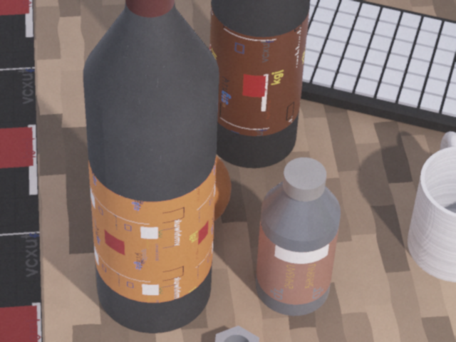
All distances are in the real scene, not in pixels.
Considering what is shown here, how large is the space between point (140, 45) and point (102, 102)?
0.049 metres

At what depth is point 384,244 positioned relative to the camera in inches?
43.54

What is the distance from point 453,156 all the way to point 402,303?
0.395 ft

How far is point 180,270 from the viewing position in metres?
0.992

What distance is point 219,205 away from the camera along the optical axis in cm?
107.9

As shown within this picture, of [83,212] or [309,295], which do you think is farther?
[83,212]

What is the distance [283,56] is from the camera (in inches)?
41.82

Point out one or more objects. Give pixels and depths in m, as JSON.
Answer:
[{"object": "bottle", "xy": [297, 240], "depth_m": 0.988}]

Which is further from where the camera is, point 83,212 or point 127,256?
point 83,212

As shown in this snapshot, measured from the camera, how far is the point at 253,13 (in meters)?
1.024

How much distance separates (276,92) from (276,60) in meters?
0.036

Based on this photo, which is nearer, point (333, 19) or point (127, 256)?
point (127, 256)

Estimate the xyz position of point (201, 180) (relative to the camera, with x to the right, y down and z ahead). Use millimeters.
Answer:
(-18, 6, 934)

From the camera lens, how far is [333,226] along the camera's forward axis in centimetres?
99.6

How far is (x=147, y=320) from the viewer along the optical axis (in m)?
1.030

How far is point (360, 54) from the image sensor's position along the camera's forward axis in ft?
4.011

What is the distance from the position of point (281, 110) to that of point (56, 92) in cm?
21.5

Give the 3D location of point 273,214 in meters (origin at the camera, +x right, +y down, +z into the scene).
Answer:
(0.032, 0.031, 0.992)
